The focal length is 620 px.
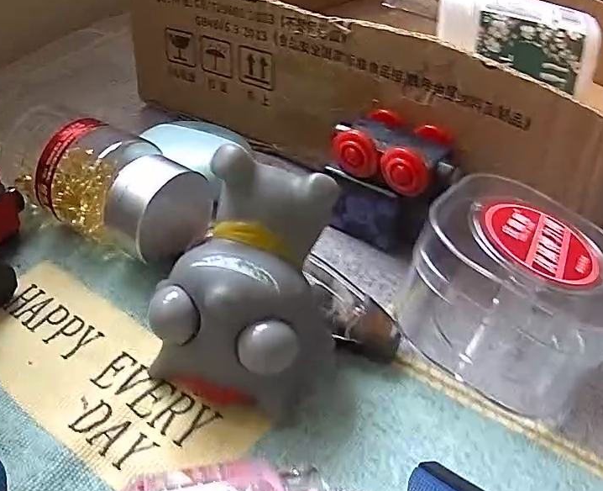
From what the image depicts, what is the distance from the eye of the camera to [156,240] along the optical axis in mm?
219

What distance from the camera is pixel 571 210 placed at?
224mm

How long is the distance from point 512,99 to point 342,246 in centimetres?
9.1

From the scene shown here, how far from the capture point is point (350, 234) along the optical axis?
0.264 m

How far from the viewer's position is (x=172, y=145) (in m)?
0.273

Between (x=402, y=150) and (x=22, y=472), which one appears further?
(x=402, y=150)

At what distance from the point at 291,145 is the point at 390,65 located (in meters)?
0.072

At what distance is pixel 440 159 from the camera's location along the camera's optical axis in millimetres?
229

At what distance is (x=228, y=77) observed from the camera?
296mm

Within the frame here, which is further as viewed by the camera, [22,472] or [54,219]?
[54,219]

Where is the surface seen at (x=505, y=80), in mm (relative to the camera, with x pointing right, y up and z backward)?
(76, 61, -216)

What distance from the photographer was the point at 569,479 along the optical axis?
176 millimetres

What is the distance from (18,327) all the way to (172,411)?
0.233 feet

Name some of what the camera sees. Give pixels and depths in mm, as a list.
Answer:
- red label (541,245): 194 mm

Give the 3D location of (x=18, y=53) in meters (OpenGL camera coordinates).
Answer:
(-0.211, 0.154, -0.434)

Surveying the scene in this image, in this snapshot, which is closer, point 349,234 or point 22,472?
point 22,472

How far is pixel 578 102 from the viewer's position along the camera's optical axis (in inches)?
8.01

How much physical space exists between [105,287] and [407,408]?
4.72 inches
